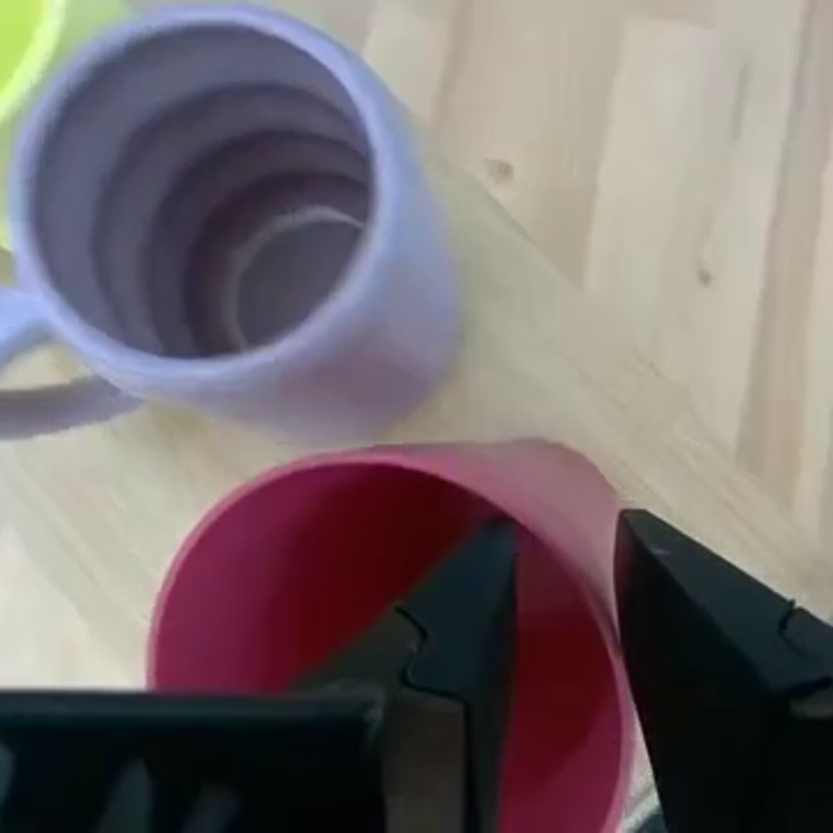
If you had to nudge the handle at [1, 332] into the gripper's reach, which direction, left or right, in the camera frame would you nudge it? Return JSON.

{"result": "right"}

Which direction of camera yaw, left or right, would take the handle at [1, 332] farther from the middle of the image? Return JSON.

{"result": "right"}

